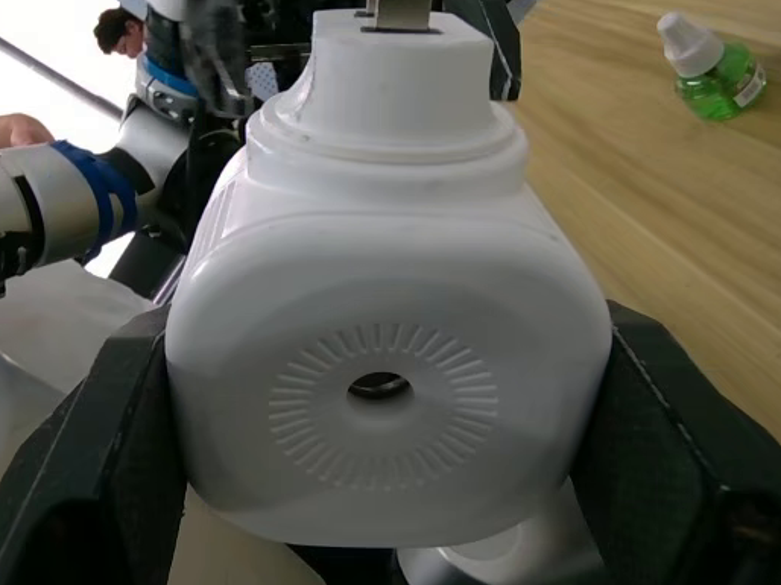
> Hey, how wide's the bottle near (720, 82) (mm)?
approx. 44 millimetres
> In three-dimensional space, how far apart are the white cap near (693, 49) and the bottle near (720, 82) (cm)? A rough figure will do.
approx. 3 centimetres
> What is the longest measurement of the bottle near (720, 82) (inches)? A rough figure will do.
approx. 3 inches
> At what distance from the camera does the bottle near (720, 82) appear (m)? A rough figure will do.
approx. 0.38 metres
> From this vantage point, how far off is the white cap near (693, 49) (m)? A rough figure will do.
approx. 0.37 metres
